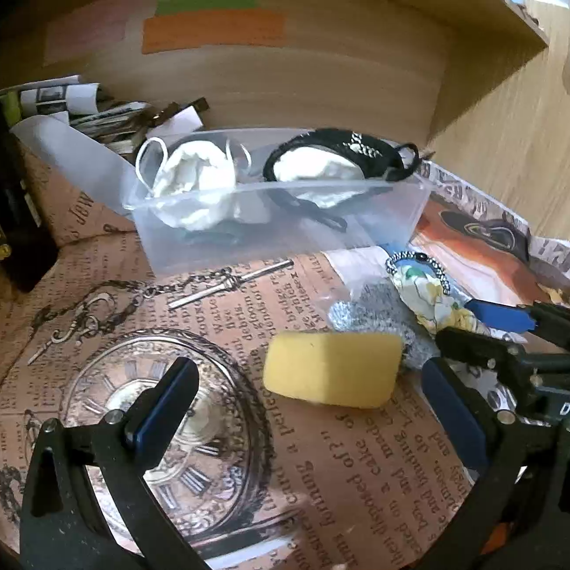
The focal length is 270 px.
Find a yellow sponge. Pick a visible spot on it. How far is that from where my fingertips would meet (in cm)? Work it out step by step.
Where the fingertips would meet: pixel (310, 354), depth ≈ 13.1 cm
Yellow sponge: pixel (340, 368), depth ≈ 12.1 cm
Ahead = object depth - fingertip depth = 12.1 - 13.1 = -1.0 cm
Right of the fingertips ≈ 1.4 cm
Down from the fingertips ≈ 0.5 cm
Distance = √(ahead² + right² + down²) = √((-1.0)² + 1.4² + 0.5²) = 1.8 cm
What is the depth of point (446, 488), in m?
0.10
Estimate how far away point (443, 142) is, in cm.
42.7
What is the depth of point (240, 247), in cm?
20.7
